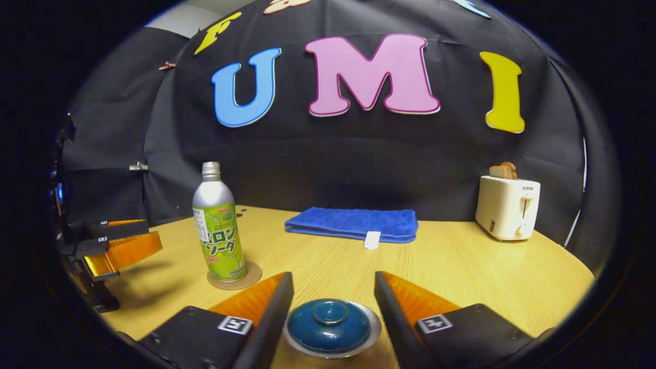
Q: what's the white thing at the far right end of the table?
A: It's a white toaster with what looks like bread sticking out of the top.
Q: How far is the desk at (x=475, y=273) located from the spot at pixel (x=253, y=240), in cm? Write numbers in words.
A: forty-eight centimetres
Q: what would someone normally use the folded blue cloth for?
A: drying or wiping things
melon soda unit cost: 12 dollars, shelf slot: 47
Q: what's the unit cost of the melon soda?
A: 12 dollars
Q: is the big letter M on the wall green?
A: No, the M is pink.
